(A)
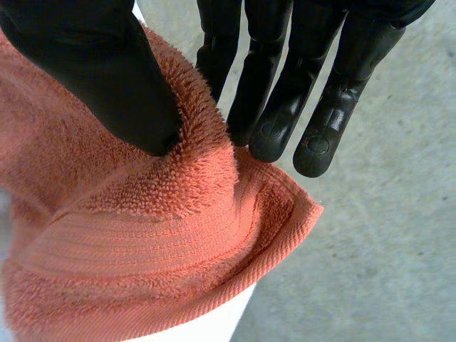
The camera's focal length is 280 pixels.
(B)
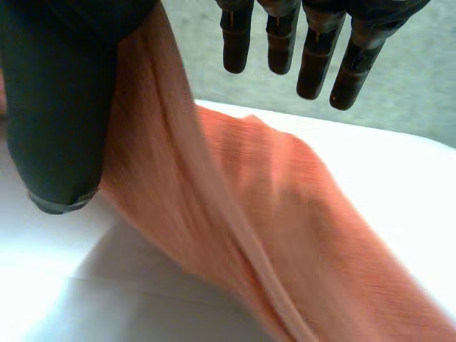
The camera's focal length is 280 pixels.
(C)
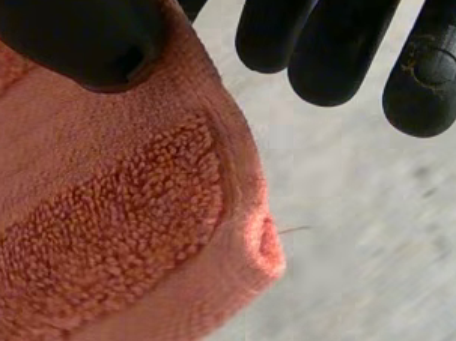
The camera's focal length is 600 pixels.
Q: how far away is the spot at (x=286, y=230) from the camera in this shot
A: 0.587 m.
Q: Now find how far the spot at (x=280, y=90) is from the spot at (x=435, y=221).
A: 0.219 m.
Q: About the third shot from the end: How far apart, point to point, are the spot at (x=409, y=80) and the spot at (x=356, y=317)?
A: 0.567 m.
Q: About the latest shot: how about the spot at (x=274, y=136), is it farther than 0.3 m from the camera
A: Yes.
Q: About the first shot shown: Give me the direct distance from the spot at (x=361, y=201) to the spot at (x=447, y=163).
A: 0.179 m.
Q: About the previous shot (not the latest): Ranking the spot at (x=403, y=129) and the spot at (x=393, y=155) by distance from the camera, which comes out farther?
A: The spot at (x=403, y=129).
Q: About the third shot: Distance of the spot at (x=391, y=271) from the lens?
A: 0.611 m.
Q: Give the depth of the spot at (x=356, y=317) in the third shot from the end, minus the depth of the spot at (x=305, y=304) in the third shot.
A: 0.118 m.
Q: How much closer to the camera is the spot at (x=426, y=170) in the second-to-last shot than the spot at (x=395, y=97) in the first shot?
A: 0.231 m.
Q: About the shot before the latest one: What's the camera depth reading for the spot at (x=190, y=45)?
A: 0.587 m.
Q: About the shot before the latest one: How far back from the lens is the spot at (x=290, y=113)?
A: 0.615 m.
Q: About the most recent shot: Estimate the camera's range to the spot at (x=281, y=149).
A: 0.600 m.
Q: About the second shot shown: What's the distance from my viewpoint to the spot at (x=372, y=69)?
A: 0.569 m.
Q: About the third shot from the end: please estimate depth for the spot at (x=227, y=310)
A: 0.577 m.
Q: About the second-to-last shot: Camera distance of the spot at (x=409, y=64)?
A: 0.559 m.
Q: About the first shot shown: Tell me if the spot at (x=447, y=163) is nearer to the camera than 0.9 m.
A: Yes.
